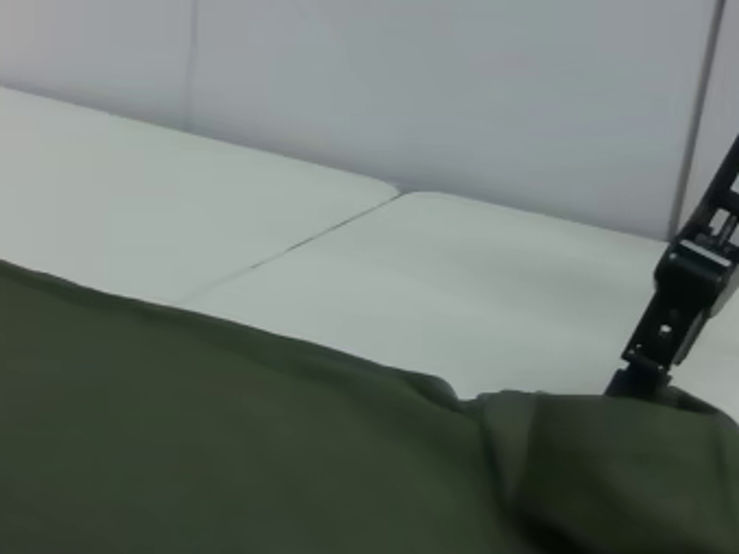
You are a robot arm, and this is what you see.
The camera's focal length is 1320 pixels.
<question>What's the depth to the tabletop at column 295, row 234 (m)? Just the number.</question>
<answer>0.820</answer>
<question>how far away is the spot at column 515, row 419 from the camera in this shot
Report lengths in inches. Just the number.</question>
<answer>22.8</answer>
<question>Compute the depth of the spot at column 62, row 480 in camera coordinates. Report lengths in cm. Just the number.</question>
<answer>50.6</answer>
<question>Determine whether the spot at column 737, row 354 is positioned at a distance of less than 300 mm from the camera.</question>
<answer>No.</answer>
